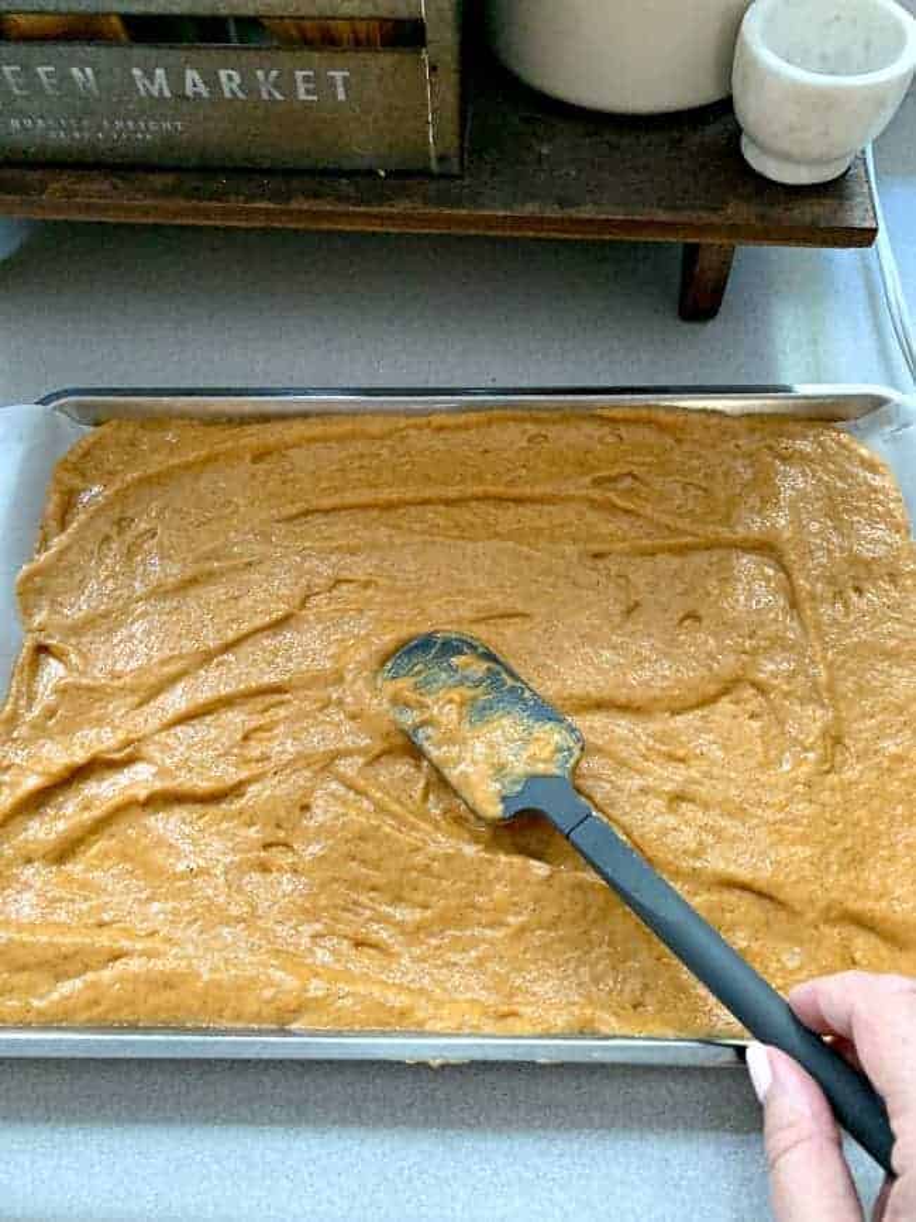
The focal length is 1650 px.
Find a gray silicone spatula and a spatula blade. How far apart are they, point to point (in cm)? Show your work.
Gray silicone spatula: pixel (540, 777), depth ~ 62.8 cm
Spatula blade: pixel (477, 719), depth ~ 64.8 cm
Difference across the image ~ 3.1 cm
Depth difference = 64.8 - 62.8 = 2.0 cm
Distance = sqrt(difference across the image**2 + depth difference**2) = sqrt(3.1**2 + 2.0**2) = 3.7 cm
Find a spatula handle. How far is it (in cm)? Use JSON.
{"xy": [715, 961], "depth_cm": 57.1}
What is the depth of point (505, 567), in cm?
70.1
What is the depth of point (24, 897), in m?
0.630
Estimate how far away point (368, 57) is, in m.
0.700
